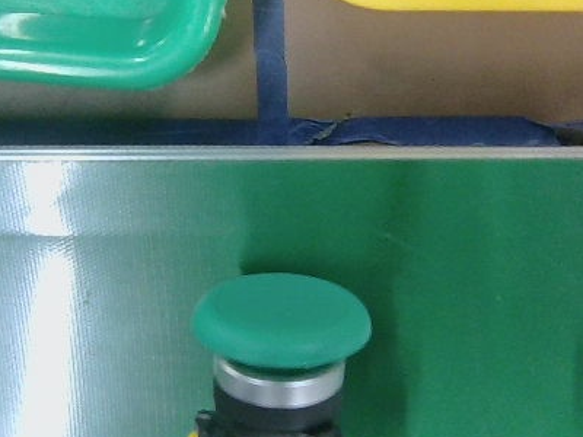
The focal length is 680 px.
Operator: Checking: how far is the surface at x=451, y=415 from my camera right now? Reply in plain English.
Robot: Maybe 170 millimeters.
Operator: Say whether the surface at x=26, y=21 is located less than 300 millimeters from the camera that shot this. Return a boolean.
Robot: true
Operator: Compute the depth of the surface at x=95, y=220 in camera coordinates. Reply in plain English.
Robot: That's 166 millimeters.
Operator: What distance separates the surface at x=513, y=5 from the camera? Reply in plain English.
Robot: The surface at x=513, y=5 sits about 184 millimeters away.
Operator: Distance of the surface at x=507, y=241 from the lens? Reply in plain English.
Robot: Around 160 millimeters.
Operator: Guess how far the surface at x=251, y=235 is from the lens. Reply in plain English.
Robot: The camera is 164 millimeters from the surface at x=251, y=235.
